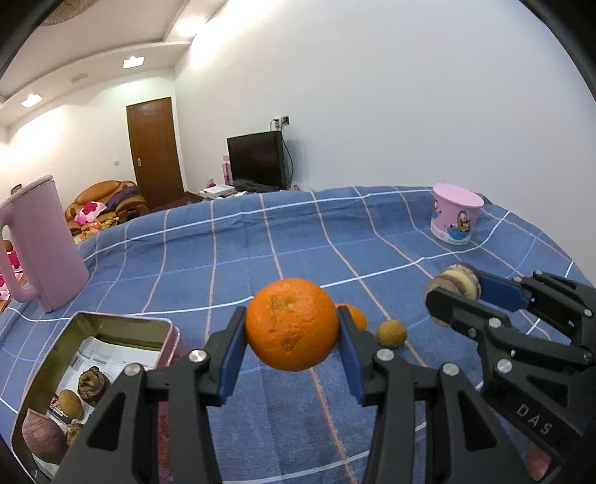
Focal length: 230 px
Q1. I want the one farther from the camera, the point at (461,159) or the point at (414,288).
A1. The point at (461,159).

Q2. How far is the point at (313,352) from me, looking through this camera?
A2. 9.0 cm.

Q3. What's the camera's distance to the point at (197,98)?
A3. 241.6 cm.

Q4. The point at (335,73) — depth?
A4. 100.3 cm.

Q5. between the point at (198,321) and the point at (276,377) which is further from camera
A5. The point at (198,321).

